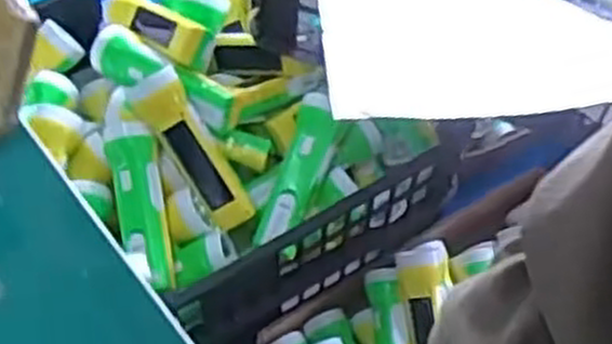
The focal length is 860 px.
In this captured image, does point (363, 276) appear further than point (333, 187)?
Yes

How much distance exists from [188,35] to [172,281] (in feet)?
0.784

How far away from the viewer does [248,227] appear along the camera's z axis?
0.865 metres

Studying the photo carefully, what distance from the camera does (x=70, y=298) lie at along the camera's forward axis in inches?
10.77

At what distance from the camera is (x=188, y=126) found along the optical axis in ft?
2.741

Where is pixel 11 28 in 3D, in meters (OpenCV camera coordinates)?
(-0.093, -0.045, 0.279)

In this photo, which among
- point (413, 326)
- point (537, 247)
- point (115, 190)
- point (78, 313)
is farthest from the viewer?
point (413, 326)

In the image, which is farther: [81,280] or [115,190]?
[115,190]

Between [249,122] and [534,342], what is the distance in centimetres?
59.5

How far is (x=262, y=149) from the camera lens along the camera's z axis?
0.869 metres

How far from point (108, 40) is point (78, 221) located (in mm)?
637

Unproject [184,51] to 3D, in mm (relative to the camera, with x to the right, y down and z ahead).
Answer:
(-119, -118, 855)

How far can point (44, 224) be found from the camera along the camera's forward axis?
0.287 metres

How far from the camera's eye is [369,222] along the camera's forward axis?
91.4cm

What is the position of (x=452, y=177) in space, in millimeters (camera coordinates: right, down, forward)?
(161, 7, 944)

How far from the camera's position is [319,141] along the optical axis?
2.892 feet

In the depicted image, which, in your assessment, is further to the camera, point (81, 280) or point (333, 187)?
point (333, 187)

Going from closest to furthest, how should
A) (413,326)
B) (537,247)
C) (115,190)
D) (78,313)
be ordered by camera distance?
(78,313)
(537,247)
(115,190)
(413,326)

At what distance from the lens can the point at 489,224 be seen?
1.033 m

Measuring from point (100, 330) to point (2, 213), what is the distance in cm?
5.5

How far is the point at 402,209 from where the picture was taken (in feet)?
3.033

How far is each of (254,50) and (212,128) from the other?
116mm

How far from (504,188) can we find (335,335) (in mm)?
268
